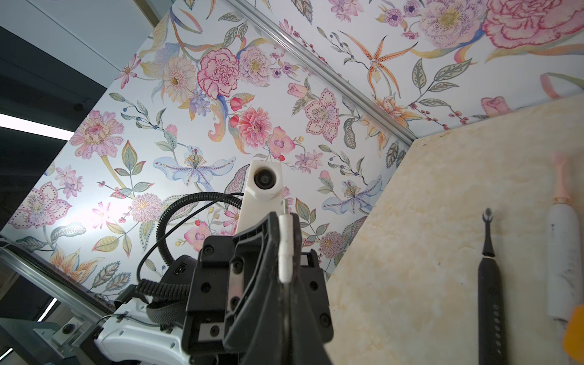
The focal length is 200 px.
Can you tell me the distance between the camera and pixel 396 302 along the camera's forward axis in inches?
15.54

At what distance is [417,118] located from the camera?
0.64 metres

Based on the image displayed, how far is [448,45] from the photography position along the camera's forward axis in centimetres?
41.4

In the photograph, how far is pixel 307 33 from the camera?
648mm

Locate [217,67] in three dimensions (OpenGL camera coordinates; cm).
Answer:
(-23.8, 35.1, -71.3)

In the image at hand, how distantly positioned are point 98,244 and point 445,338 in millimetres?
917

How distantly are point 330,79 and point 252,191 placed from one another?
66.4 cm

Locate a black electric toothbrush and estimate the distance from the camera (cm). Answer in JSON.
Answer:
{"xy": [488, 284], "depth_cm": 26.7}

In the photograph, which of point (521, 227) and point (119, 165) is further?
point (119, 165)

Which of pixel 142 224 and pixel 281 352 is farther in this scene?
pixel 142 224

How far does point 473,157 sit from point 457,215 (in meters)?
0.13

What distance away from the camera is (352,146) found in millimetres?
748

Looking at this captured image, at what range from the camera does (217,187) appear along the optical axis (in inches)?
27.77

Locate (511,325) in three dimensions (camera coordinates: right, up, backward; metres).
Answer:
(0.269, -0.167, -0.243)

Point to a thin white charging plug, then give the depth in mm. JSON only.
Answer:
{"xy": [286, 248], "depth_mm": 79}

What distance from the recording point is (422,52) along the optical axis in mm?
458

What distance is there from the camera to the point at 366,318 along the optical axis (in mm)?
437

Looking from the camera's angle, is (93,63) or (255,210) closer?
(255,210)

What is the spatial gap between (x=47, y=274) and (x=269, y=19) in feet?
3.42
